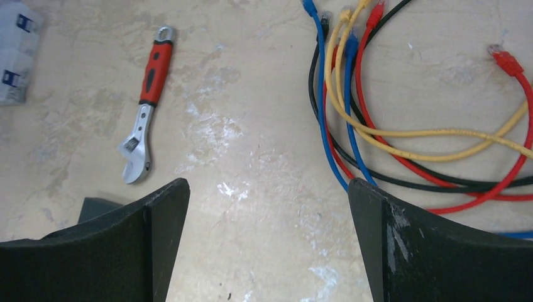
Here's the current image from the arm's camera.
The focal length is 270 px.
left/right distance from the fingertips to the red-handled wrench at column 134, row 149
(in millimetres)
It's 202 millimetres to the left.
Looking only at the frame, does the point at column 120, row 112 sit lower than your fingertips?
No.
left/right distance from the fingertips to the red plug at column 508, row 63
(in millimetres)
It's 236 millimetres to the right.
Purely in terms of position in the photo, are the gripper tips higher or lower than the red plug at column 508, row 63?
In the photo, the gripper tips appear lower than the red plug at column 508, row 63.
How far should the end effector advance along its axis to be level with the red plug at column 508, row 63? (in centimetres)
16.5 centimetres along the approach axis.
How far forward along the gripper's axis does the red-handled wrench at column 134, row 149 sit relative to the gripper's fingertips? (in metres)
Roughly 0.201 metres ahead of the tips.
